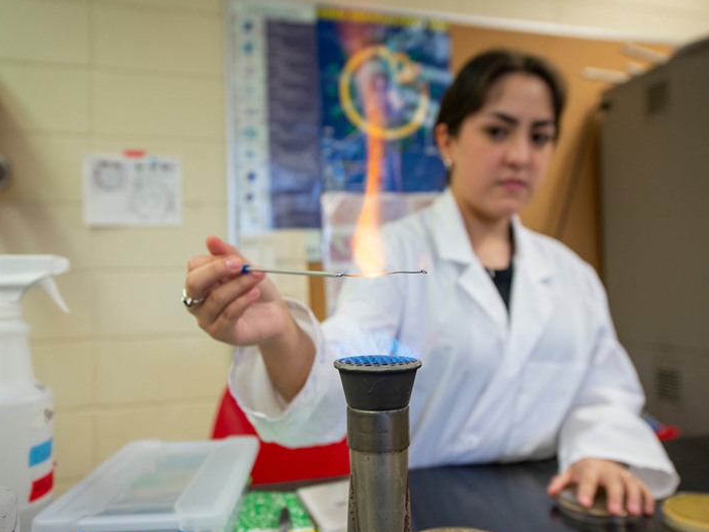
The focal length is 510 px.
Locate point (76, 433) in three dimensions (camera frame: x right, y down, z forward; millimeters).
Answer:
(-594, 358, 1090)

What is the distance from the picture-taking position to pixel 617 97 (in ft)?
6.80

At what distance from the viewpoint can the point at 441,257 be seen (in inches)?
49.5

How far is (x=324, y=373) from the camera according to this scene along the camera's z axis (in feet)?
2.46

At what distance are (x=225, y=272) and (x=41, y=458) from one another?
28 centimetres

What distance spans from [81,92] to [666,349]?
2.22m

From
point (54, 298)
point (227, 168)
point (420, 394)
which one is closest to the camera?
point (54, 298)

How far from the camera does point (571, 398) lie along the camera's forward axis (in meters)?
1.21

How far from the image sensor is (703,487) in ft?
2.74

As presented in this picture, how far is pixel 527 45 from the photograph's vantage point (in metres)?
2.11

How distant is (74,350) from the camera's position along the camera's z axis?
39.7 inches

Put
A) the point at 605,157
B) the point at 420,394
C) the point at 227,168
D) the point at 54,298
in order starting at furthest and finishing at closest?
the point at 605,157 → the point at 227,168 → the point at 420,394 → the point at 54,298

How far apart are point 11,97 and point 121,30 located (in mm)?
389

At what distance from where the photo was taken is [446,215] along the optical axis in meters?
1.34

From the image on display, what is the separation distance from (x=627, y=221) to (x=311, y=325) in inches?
69.1

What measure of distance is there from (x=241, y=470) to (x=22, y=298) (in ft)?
1.12

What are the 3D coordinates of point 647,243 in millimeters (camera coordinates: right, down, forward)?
(1133, -85, 1948)

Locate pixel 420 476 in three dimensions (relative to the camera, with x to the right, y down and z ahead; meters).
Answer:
(0.12, 0.37, 0.89)

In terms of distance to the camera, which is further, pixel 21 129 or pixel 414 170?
pixel 414 170

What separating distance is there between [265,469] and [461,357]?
49 centimetres

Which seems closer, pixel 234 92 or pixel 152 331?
pixel 152 331

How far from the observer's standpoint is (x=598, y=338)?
4.21ft
